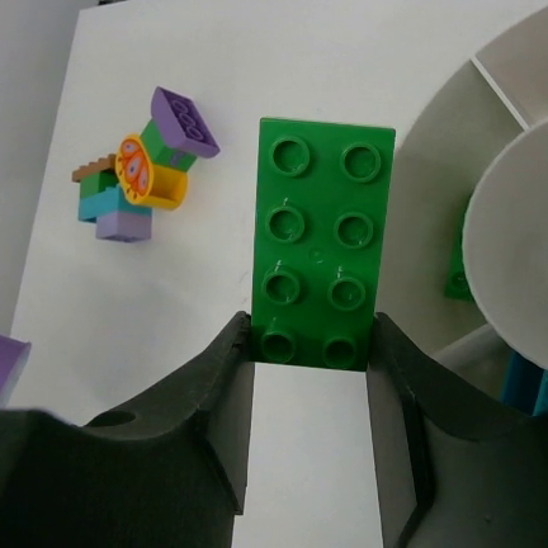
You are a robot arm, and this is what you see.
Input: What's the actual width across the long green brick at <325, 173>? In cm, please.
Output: roughly 3.1 cm
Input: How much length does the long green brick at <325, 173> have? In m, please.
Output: roughly 0.061 m
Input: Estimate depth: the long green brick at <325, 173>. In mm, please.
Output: roughly 119 mm
